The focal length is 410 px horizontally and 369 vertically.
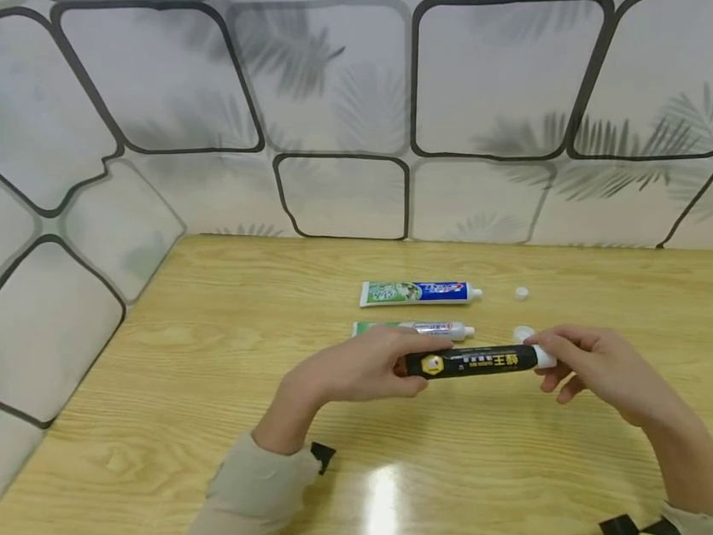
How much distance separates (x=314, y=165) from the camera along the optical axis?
58.2cm

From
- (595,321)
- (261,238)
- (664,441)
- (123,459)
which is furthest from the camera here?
(261,238)

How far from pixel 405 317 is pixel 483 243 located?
21.5cm

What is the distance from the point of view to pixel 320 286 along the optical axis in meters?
0.630

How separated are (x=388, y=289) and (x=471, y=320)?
125 mm

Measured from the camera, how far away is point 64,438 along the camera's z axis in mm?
493

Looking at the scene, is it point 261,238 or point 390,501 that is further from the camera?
point 261,238

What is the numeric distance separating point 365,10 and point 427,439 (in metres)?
0.510

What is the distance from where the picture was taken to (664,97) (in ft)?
1.439

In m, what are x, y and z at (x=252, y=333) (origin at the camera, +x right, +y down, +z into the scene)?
(-0.145, 0.103, 0.580)

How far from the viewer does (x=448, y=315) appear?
0.572 metres

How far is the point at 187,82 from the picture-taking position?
1.632ft

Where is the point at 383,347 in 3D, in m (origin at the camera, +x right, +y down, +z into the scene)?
(0.024, 0.079, 0.367)

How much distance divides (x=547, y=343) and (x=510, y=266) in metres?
0.255

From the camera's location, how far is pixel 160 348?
577mm

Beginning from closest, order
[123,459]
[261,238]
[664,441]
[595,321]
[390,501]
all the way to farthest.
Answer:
[664,441], [390,501], [123,459], [595,321], [261,238]

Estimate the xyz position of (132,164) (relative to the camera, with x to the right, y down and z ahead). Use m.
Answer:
(-0.314, -0.161, 0.589)

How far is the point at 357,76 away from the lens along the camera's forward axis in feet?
1.527

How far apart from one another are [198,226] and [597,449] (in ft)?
2.205

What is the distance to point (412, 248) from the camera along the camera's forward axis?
0.686 m

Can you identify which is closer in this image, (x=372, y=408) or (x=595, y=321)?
(x=372, y=408)

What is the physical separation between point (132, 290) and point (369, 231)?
37.2 centimetres

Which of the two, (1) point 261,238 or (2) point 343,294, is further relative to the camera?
(1) point 261,238
